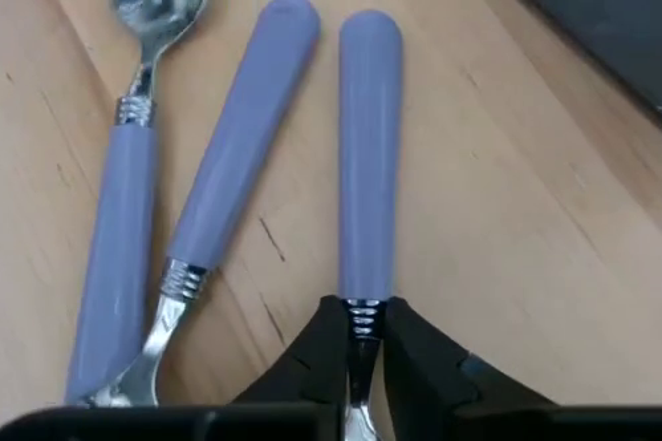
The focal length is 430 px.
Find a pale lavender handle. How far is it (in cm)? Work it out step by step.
Location: (280, 47)
Endpoints: (219, 121), (269, 141)
Apparent size = sqrt((269 - 219)^2 + (141 - 121)^2) = 54 px
True size ≈ 1.4 cm
Depth = focal length * true size / apparent size = 430 * 1.4 / 54 = 11.1 cm
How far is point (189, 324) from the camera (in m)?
0.107
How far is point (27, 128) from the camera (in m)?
0.119
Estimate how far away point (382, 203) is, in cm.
10.6
